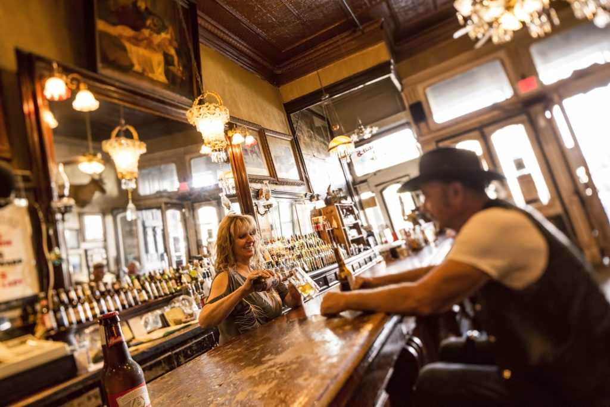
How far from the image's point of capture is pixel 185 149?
3686 mm

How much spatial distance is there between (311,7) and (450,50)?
12.2ft

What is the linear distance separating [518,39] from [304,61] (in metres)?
4.56

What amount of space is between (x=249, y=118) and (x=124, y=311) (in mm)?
3293

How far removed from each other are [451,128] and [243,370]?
7.25 meters

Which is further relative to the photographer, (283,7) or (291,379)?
(283,7)

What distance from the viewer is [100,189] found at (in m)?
2.63

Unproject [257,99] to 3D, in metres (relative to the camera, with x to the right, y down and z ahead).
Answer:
(-0.81, -1.75, 5.45)

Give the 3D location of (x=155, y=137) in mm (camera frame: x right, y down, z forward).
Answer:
(-1517, -666, 3293)

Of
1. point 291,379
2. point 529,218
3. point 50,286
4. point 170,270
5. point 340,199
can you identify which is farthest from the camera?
point 340,199

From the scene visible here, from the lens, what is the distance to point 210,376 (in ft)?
3.98

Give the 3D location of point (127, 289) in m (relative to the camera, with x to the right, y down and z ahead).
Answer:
(-1.45, 0.71, 2.65)

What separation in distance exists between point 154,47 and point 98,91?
89 centimetres

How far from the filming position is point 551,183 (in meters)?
6.47

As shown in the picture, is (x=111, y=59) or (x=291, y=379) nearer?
(x=291, y=379)

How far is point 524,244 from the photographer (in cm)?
112

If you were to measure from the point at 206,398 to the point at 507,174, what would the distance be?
7.42 meters

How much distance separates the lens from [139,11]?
3.14 m

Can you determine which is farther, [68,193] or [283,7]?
[283,7]

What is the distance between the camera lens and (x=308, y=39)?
5.59 m

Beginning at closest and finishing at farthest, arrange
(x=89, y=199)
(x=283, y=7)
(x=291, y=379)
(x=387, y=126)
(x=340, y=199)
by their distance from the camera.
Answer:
(x=291, y=379), (x=89, y=199), (x=283, y=7), (x=340, y=199), (x=387, y=126)

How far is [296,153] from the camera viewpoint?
6.16 metres

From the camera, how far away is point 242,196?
4.24 metres
